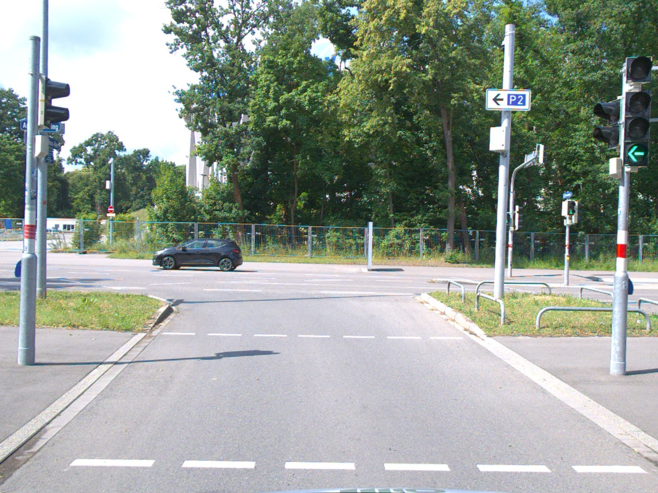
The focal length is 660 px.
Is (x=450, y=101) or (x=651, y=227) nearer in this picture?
(x=450, y=101)

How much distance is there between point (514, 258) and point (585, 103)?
35.8ft

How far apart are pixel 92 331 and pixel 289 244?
1345 inches

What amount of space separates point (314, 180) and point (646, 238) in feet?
73.5

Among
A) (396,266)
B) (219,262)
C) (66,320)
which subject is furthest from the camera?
(396,266)

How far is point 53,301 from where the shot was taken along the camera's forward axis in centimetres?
1269

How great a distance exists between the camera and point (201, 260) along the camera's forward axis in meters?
30.6

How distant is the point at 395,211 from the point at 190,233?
13.6 m

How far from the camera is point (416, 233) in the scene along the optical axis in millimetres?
42984

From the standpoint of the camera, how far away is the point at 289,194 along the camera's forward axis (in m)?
46.1

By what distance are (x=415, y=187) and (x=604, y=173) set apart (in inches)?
468

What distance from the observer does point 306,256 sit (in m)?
41.3

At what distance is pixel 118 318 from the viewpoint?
1100 centimetres

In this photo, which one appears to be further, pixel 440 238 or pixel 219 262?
pixel 440 238

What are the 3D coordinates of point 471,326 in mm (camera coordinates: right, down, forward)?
(2433, 1297, 11231)

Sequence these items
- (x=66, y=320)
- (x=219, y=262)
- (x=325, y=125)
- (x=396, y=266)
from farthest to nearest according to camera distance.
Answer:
(x=325, y=125) → (x=396, y=266) → (x=219, y=262) → (x=66, y=320)

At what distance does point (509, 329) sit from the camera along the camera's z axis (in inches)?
421

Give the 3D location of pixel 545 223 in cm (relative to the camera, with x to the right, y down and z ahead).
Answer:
(1499, -154, 4530)

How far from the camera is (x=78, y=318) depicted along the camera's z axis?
11101 millimetres

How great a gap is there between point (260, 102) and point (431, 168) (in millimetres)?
12625

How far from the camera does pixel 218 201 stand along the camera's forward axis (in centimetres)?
4413

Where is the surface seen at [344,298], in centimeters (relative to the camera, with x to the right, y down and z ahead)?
(36, 118, 1591)

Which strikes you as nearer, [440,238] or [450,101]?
[450,101]
